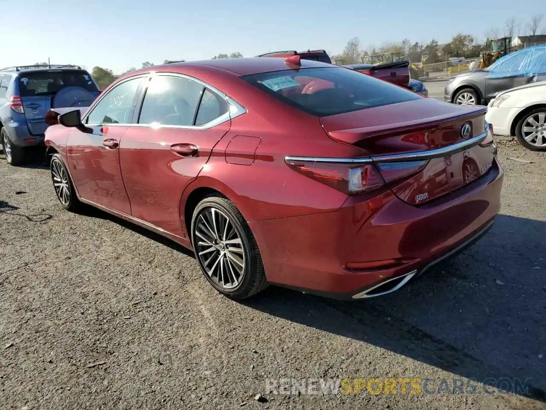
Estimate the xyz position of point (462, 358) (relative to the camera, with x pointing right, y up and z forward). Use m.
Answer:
(1.05, -0.85, 2.58)

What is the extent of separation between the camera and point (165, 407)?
2371 mm

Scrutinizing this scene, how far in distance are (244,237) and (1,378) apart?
5.31ft

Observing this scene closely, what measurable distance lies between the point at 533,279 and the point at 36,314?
3.59 metres

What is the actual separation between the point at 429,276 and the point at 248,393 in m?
1.74

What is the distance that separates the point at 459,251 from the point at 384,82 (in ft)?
5.24

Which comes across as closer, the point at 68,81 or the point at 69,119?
the point at 69,119

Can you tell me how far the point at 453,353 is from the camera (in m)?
2.63

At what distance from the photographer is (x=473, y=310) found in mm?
3029

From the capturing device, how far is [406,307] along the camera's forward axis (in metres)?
3.13

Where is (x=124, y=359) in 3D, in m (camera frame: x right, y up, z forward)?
(-0.88, -0.92, 2.77)

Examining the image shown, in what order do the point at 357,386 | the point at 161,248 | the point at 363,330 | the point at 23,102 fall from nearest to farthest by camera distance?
the point at 357,386 → the point at 363,330 → the point at 161,248 → the point at 23,102

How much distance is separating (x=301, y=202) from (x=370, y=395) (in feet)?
3.47

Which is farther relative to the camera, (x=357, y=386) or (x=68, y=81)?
(x=68, y=81)

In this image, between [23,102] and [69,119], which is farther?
[23,102]

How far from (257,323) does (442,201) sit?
141cm

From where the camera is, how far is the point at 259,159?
9.20 ft

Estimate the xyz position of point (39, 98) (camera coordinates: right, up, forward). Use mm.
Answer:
(-4308, 1955, 8578)

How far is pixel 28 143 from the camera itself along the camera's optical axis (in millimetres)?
8523

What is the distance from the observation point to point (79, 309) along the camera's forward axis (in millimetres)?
3369

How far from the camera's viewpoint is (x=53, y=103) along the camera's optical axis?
861cm

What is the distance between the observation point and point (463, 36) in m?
66.2

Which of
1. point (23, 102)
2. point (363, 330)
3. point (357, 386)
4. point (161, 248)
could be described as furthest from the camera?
point (23, 102)
